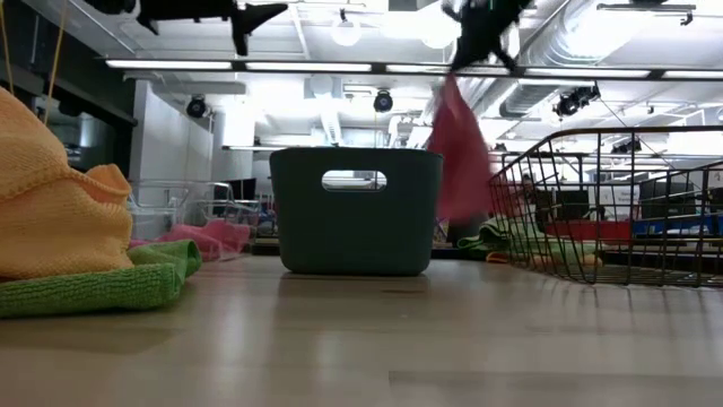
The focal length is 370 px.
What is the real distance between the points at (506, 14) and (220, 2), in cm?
45.2
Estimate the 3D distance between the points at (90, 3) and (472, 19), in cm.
57.5
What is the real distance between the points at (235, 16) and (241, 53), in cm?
5.7
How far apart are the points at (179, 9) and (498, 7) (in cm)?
50.0
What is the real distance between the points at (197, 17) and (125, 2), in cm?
9.2
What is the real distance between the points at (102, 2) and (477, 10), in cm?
57.4
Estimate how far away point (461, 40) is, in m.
0.660
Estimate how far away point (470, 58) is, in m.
0.660
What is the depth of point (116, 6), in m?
0.509
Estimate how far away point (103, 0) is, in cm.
49.8
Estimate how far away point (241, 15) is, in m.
0.593
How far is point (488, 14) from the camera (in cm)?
61.2
